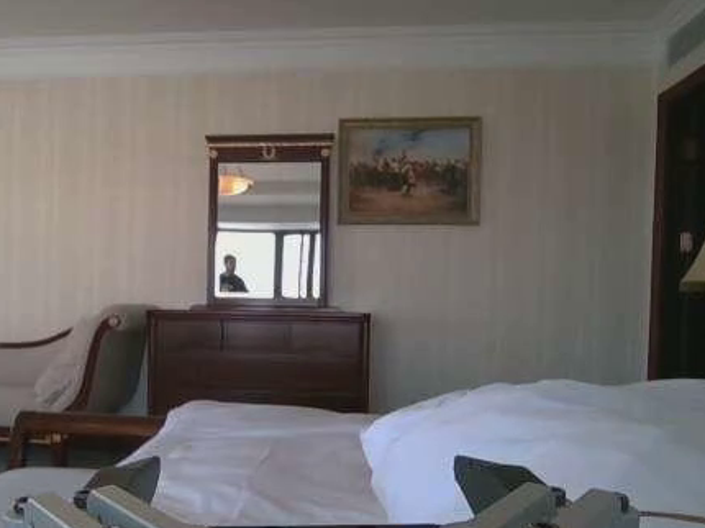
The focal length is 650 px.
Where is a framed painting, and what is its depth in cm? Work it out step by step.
Location: (407, 169)
Edge pixels: (338, 171), (479, 171)
Apparent size = 479 - 338 = 141 px
True size ~ 79.9 cm
Distance from the camera = focal length * true size / apparent size = 650 * 79.9 / 141 = 368.3 cm
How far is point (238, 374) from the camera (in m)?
3.360
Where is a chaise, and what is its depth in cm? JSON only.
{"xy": [82, 369], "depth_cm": 319.5}
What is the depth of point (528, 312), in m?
3.655
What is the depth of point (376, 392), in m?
3.761
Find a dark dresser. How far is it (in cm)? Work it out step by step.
Location: (246, 355)
Edge pixels: (150, 360), (368, 360)
Apparent size = 368 - 150 = 218 px
True size ~ 113.7 cm
Distance from the camera = focal length * true size / apparent size = 650 * 113.7 / 218 = 339.0 cm
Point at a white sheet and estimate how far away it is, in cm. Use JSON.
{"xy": [240, 464], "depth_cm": 119.0}
